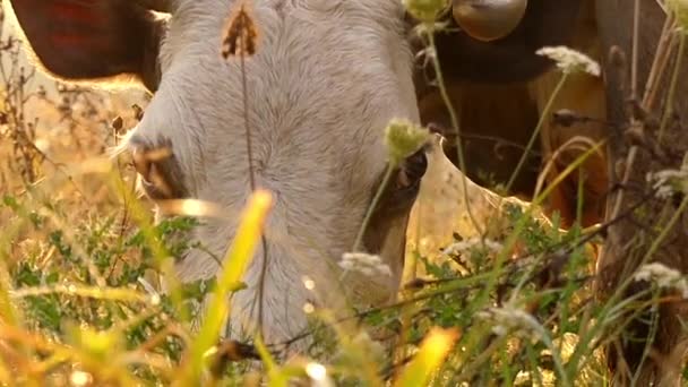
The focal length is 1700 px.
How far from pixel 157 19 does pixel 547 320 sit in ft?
6.77

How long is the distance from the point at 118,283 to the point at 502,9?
61.5 inches

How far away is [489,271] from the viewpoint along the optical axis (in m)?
3.42

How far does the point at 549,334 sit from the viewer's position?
289cm

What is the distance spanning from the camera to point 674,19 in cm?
342

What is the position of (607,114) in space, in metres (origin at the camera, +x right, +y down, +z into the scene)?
(0.78, -0.23, 5.00)

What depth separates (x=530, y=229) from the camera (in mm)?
3629

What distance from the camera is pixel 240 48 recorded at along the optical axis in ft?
9.93

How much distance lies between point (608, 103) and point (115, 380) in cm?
267

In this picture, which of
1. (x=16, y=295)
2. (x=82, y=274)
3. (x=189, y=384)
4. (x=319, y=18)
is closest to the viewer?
(x=189, y=384)

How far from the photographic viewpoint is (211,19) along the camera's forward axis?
4422 mm

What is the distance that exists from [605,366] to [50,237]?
154 cm

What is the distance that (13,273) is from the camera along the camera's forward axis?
3.28 metres

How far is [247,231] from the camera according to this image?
194 centimetres

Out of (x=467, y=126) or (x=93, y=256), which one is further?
(x=467, y=126)

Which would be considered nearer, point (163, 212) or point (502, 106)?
point (163, 212)

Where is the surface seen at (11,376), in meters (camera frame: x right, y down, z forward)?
(-0.52, 0.29, 2.66)

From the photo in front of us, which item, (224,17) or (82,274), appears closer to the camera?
(82,274)

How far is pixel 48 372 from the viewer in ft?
8.95

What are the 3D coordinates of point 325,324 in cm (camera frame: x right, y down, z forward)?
(-3, 24, 317)

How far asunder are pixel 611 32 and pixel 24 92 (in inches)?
122

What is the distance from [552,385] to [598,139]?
2.06 m

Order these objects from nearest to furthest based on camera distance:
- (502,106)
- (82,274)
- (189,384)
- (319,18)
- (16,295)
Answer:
(189,384) → (16,295) → (82,274) → (319,18) → (502,106)
